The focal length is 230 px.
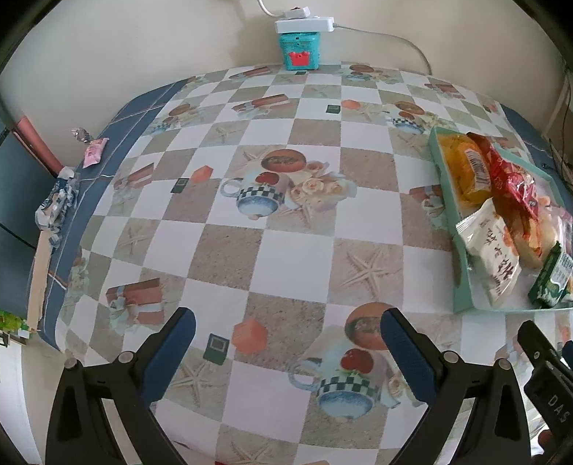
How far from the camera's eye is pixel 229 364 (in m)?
0.159

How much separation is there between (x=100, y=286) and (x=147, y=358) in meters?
0.242

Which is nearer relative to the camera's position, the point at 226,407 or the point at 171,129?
the point at 226,407

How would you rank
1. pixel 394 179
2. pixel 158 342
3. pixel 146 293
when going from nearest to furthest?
1. pixel 158 342
2. pixel 146 293
3. pixel 394 179

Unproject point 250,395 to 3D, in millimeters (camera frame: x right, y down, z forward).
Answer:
(-29, 130, 145)

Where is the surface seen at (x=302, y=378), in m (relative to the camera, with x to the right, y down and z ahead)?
(0.012, 0.114, 0.148)

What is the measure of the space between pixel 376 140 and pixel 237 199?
0.190 meters

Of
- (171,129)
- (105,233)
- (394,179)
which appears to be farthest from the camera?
(171,129)

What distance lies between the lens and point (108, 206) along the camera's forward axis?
27.6 cm

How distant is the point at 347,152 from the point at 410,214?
105 mm

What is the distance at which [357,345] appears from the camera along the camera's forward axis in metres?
0.156

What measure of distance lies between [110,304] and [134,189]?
6.83 inches

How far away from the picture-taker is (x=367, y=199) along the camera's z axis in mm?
216

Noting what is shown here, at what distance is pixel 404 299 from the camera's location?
16.6 cm

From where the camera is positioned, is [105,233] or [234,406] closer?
[234,406]

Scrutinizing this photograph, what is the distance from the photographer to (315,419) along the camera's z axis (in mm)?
130

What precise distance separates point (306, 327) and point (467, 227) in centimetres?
16.0

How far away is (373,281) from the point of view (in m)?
0.178

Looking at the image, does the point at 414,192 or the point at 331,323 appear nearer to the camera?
the point at 331,323

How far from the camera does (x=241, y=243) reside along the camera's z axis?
21.2cm

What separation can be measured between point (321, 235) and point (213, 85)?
44.1cm

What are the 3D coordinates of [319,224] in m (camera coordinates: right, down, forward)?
(0.031, -0.008, 0.211)

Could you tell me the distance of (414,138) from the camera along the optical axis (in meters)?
0.254
